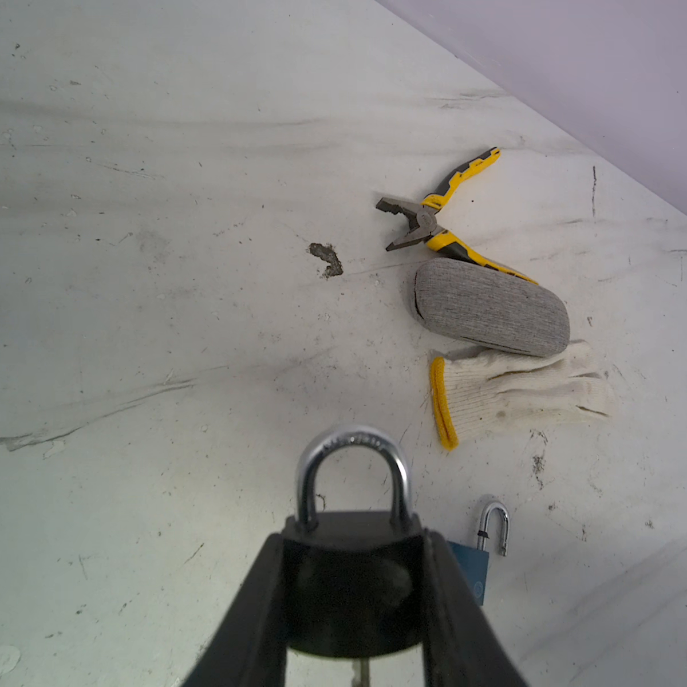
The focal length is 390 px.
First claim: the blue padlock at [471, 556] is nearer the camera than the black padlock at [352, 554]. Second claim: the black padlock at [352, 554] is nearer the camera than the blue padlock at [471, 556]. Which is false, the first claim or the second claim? the first claim
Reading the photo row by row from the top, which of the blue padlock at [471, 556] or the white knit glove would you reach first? the white knit glove
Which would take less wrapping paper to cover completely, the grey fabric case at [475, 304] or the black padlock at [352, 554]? the black padlock
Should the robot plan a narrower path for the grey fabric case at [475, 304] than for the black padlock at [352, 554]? no
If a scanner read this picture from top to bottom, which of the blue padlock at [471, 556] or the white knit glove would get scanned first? the white knit glove
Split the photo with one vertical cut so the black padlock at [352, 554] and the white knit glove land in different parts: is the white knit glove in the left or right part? right
